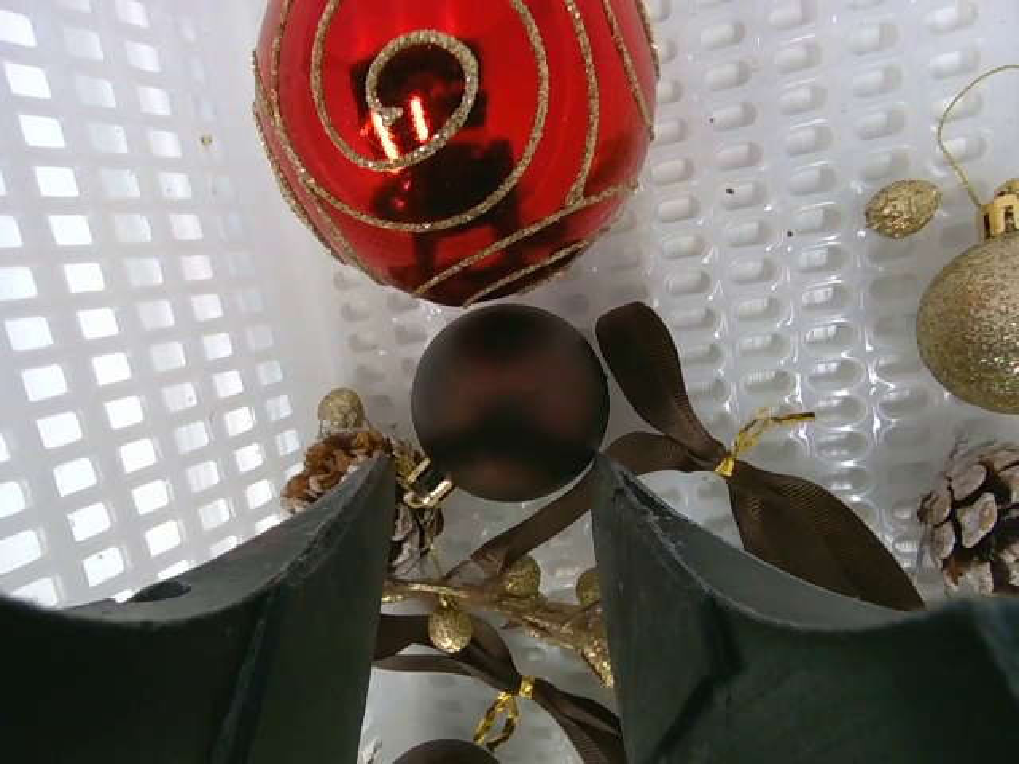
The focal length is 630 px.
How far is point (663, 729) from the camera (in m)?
0.083
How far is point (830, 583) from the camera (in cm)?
15.0
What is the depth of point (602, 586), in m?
0.129
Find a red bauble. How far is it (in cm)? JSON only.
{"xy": [457, 142], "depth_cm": 10.4}
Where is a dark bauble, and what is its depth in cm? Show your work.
Pixel: (511, 385)
Edges: (413, 402), (609, 402)
Size in the image = 609 - 413 = 196 px
Real size ~ 4.3 cm
Depth = focal length * real size / size in the image = 630 * 4.3 / 196 = 13.8 cm
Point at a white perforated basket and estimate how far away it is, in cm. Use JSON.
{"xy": [179, 330], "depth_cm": 15.6}
